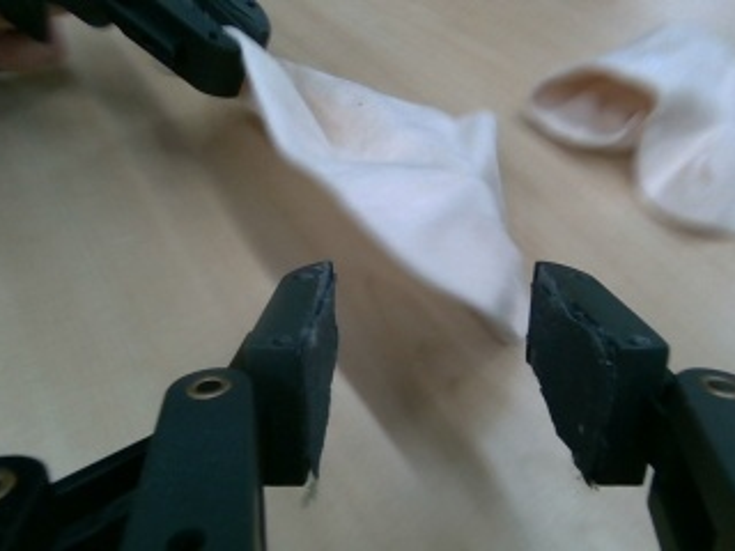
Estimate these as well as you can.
In the comparison between point 102,111 and point 168,313, the closer to the camera is point 168,313.
Looking at point 180,331 and point 598,118, the one further back is point 598,118.
From where the picture was taken, point 387,297 is about 16.8 centimeters away.
